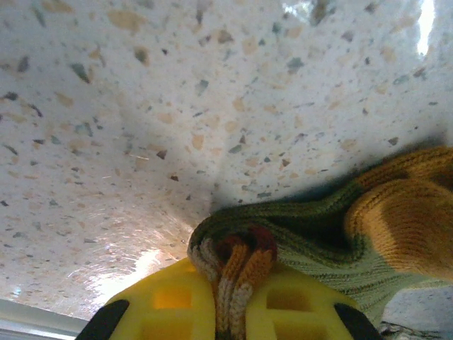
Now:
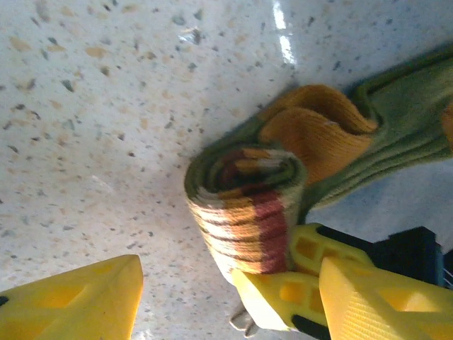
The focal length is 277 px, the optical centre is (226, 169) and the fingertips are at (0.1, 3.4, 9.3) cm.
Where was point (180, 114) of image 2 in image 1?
[256, 136]
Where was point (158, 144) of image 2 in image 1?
[215, 169]
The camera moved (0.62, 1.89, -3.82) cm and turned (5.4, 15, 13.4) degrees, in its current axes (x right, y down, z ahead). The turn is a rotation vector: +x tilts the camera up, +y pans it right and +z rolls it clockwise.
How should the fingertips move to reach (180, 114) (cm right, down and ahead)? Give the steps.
Match in image 1: (256, 136)
Lens distortion: small
With the camera's turn undone = (256, 136) rotated by (-5.4, -15, -13.4) degrees = (178, 164)
Parallax in y = 164 - 114 = 50 px
Pixels from centre = 164 - 169 = -5 px
Depth = (focal length * move down - pixels from centre * move ahead) / parallax = (277 * 1.89 - (-5) * (-3.82)) / 50 = (523.53 - 19.1) / 50 = 504.43 / 50 = 10.1 cm
Right of the camera = (x - centre x) * depth / focal length = (180 - 226) * 10.1 / 277 = -1.7 cm
Down from the camera = (y - centre y) * depth / focal length = (114 - 169) * 10.1 / 277 = -2.0 cm
From the fingertips = (right, down, depth) - fingertips = (-1.7, -2.0, 10.1) - (0.1, 3.4, 9.3) = (-1.8, -5.4, 0.8) cm
Between the fingers? no
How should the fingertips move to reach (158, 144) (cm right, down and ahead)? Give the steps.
Match in image 1: (215, 169)
Lens distortion: small
With the camera's turn undone = (215, 169) rotated by (-5.4, -15, -13.4) degrees = (144, 207)
Parallax in y = 207 - 144 = 63 px
Pixels from centre = 207 - 169 = 38 px
Depth = (focal length * move down - pixels from centre * move ahead) / parallax = (277 * 1.89 - 38 * (-3.82)) / 63 = (523.53 - (-145.16)) / 63 = 668.69 / 63 = 10.6 cm
Right of the camera = (x - centre x) * depth / focal length = (158 - 226) * 10.6 / 277 = -2.6 cm
Down from the camera = (y - centre y) * depth / focal length = (144 - 169) * 10.6 / 277 = -1.0 cm
From the fingertips = (right, down, depth) - fingertips = (-2.6, -1.0, 10.6) - (0.1, 3.4, 9.3) = (-2.7, -4.4, 1.3) cm
Between the fingers? no
